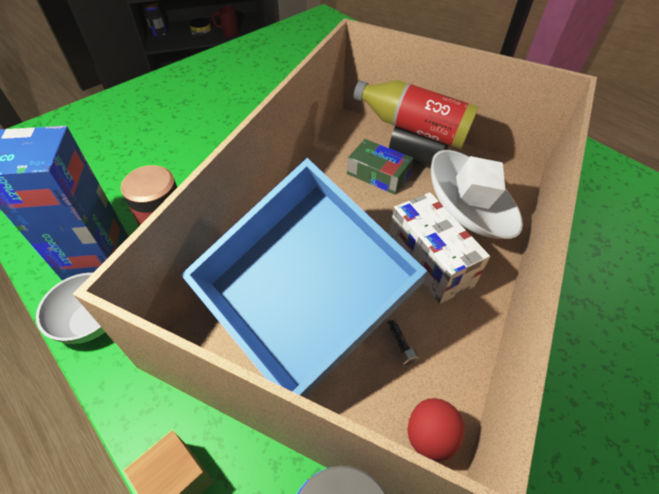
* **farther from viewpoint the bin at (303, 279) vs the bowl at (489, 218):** the bowl
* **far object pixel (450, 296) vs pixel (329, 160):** pixel (329, 160)
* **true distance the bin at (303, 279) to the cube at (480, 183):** 10.8 inches
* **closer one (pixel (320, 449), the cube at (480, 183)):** pixel (320, 449)
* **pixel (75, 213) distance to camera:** 19.2 inches
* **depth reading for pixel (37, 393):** 51.7 inches
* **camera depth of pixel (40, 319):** 20.7 inches
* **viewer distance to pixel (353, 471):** 13.0 inches
